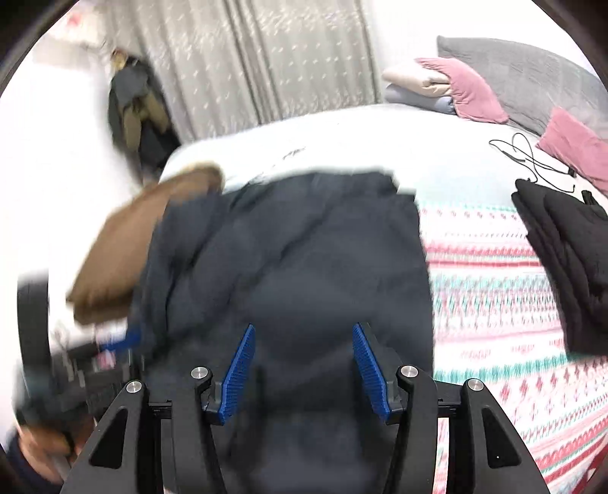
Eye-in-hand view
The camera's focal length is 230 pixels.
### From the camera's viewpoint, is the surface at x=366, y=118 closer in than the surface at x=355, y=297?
No.

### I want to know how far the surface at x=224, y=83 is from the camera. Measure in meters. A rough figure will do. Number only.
1.54

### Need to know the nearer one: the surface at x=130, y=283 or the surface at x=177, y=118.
surface at x=130, y=283

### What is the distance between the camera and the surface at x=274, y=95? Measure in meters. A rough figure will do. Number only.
1.76

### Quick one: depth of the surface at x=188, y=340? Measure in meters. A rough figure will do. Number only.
0.17

